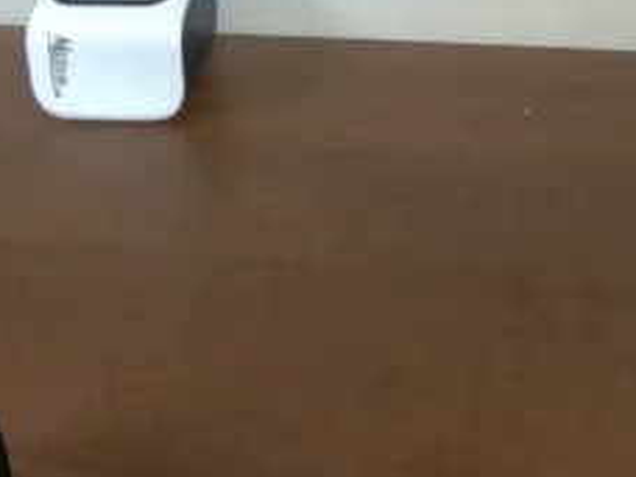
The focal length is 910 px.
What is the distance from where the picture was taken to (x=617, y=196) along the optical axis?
446 millimetres

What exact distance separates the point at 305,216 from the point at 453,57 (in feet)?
0.681

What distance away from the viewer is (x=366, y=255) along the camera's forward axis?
1.381ft

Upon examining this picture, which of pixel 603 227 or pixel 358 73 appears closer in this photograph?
pixel 603 227

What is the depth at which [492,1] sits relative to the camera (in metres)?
0.596

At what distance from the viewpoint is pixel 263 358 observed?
0.369 meters

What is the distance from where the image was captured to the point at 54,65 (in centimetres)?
52.9

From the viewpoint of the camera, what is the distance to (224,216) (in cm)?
45.6

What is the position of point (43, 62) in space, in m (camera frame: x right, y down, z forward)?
(-0.154, -0.101, 0.530)

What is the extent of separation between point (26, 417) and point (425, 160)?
0.778 ft

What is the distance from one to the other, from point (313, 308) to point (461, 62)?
262 millimetres

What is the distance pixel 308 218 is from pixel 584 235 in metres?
0.134

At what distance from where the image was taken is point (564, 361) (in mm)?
353

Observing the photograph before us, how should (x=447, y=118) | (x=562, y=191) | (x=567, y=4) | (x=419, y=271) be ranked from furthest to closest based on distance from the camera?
(x=567, y=4)
(x=447, y=118)
(x=562, y=191)
(x=419, y=271)

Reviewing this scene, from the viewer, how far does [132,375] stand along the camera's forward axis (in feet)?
1.207

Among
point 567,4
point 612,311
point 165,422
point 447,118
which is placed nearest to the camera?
point 165,422

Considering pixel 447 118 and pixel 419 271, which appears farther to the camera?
pixel 447 118

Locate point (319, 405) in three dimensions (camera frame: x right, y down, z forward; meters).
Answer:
(0.002, 0.061, 0.346)

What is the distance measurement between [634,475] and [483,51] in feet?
1.194

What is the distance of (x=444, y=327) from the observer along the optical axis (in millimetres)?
376

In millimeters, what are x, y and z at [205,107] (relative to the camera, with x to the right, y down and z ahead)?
(-67, -81, 559)

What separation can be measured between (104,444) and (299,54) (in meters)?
0.346
